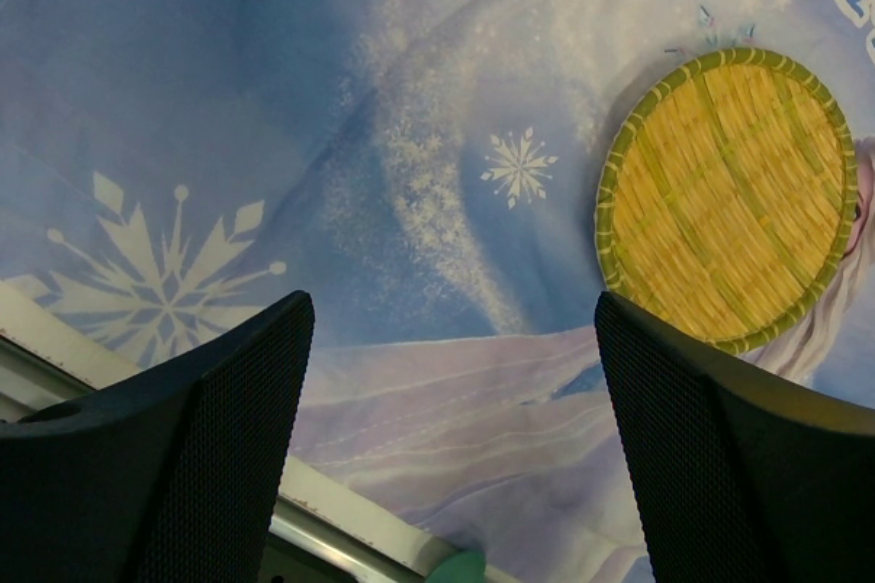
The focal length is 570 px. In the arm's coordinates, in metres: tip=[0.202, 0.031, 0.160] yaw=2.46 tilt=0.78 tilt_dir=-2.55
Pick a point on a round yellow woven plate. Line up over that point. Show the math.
Round yellow woven plate: pixel (727, 197)
Going straight down, the gripper lands at: (376, 234)
Error right in the image ≈ 0.204 m
Error up in the image ≈ 0.015 m
Image right, in the arm's axes = (cos(yaw), sin(yaw)) = (cos(2.46), sin(2.46)) = (-0.777, 0.630)
Image up, in the arm's axes = (-sin(yaw), cos(yaw)) = (-0.630, -0.777)
Move = error right * image right + error up * image up = 0.204 * (-0.777, 0.630) + 0.015 * (-0.630, -0.777) = (-0.168, 0.117) m
Target = tip + move = (0.202, 0.031) + (-0.168, 0.117) = (0.034, 0.148) m
Length of the move = sqrt((-0.168)^2 + 0.117^2) = 0.205 m
Lined up before moving (within 0.02 m)? 0.205 >= 0.02, so no
